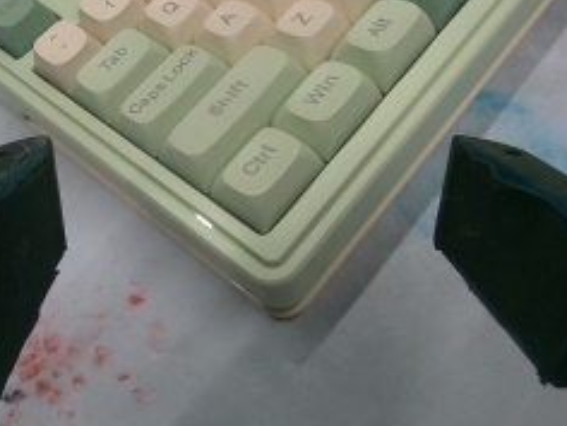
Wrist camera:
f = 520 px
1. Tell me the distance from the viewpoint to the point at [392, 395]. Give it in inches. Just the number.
4.7
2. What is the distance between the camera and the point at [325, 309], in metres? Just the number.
0.131
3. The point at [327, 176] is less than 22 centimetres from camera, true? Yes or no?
yes
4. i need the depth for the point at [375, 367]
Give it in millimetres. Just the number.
123
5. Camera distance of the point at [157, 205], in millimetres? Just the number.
130
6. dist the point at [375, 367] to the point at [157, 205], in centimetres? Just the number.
6.5
